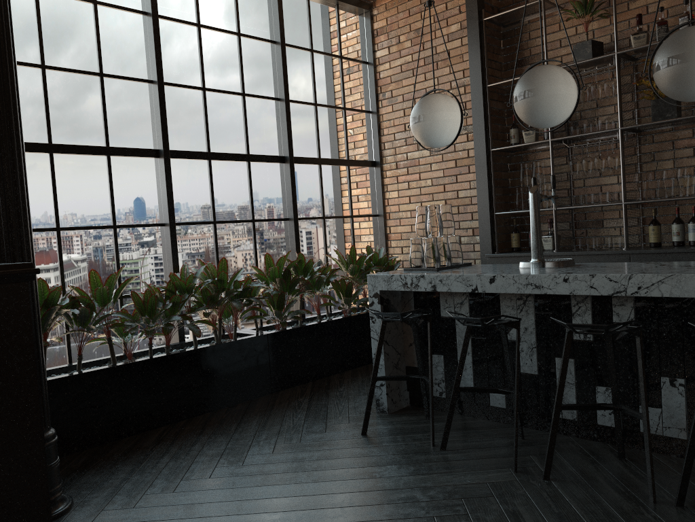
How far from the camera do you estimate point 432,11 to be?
567cm

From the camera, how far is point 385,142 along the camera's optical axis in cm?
623

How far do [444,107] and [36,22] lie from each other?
8.97ft

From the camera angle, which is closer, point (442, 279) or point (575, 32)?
point (442, 279)

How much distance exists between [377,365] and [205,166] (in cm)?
231

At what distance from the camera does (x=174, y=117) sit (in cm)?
466

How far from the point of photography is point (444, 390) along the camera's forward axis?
3.78 meters

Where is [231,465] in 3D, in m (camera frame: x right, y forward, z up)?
(-0.61, 3.17, -1.07)

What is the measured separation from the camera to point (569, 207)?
4.93m

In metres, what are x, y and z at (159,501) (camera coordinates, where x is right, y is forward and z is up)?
(-0.87, 2.78, -1.11)

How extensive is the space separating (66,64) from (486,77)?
3.42 meters

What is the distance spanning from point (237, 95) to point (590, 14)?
3.04 metres

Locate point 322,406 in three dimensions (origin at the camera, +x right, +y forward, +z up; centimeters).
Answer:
(-18, 415, -100)

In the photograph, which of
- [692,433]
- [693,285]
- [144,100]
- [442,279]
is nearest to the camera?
[692,433]

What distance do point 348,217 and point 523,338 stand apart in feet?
9.64

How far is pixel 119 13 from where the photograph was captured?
14.3ft

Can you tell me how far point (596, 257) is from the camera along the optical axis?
4695mm

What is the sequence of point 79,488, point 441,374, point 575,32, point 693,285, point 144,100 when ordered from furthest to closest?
point 575,32 → point 144,100 → point 441,374 → point 79,488 → point 693,285

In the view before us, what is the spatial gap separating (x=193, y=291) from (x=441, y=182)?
2741 millimetres

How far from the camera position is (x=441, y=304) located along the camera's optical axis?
3.75m

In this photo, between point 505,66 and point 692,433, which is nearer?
point 692,433

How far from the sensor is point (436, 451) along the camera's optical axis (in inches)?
124

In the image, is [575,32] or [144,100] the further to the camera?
[575,32]
